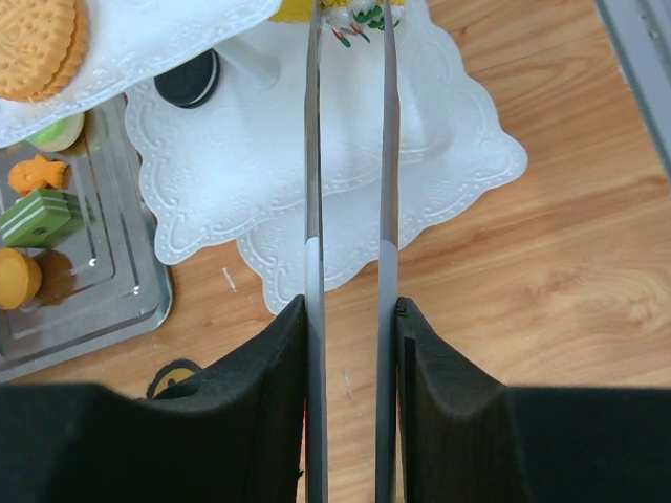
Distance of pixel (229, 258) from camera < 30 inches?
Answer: Yes
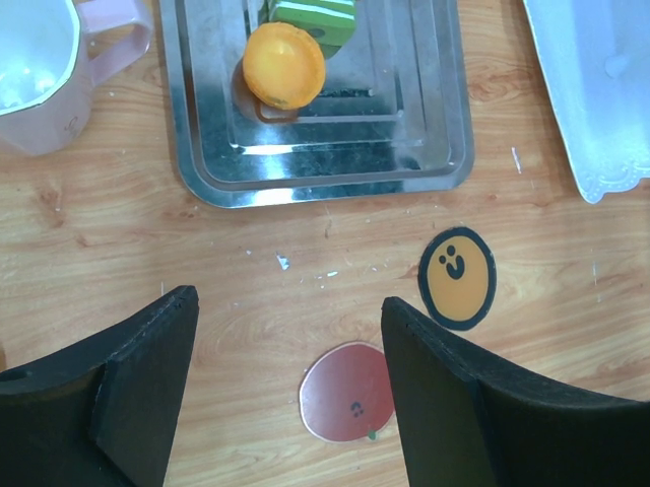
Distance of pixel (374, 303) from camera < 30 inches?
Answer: Yes
